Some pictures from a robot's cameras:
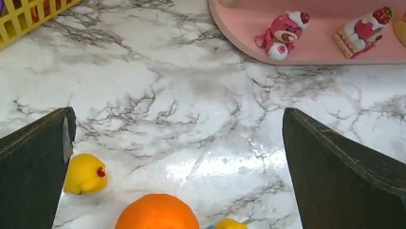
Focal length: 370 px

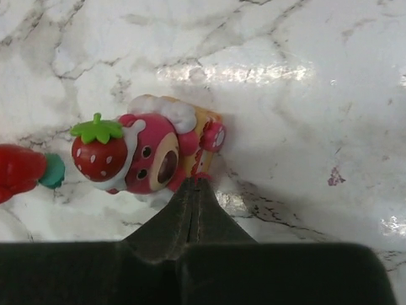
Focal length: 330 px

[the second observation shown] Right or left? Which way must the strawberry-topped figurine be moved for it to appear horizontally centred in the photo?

right

